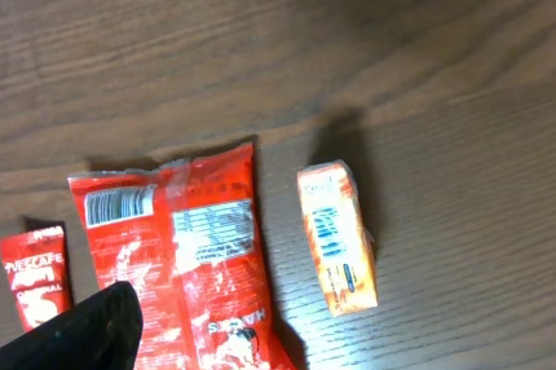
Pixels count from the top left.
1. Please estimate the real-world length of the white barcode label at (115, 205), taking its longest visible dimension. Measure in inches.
1.6in.
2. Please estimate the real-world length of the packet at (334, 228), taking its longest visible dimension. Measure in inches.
3.0in.
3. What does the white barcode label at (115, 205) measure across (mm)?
20mm.
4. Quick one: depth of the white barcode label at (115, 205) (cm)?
23.5cm.
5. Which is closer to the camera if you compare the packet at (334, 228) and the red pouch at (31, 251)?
The packet.
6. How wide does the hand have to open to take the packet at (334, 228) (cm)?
2.9cm.
